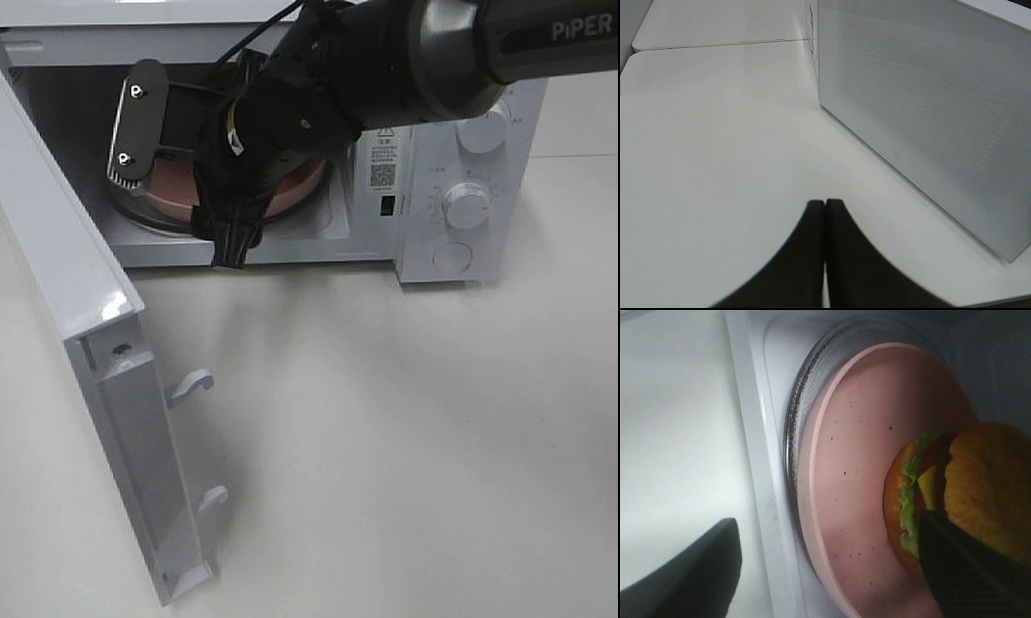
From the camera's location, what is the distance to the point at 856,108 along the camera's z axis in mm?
449

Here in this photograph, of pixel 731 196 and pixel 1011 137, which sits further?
pixel 731 196

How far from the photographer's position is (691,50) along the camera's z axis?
649 mm

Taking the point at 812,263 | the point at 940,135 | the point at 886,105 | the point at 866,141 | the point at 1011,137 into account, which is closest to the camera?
the point at 812,263

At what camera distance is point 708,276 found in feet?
1.152

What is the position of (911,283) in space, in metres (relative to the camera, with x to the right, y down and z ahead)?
(0.018, 0.030, 0.067)

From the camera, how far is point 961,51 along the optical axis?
275 millimetres

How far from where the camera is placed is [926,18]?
0.288 metres

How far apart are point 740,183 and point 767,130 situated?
10.3 centimetres

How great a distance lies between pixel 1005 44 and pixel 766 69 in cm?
44.6

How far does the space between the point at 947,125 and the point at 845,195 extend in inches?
6.37

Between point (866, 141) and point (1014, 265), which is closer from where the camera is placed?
point (1014, 265)

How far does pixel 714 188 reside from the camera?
42.9 cm

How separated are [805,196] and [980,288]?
223 millimetres

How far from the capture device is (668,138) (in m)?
0.488

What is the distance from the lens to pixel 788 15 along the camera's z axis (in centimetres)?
74.6

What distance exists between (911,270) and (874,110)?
0.646 feet

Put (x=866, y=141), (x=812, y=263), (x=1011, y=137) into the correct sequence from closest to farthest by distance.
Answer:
(x=812, y=263)
(x=1011, y=137)
(x=866, y=141)

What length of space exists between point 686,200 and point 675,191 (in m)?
0.025

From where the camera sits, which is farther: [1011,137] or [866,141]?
[866,141]

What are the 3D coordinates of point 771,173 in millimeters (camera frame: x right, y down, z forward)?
(-74, 48, 444)

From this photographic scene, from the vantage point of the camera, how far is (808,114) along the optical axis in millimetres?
525

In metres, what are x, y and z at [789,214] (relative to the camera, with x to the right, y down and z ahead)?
(-0.044, 0.094, 0.401)
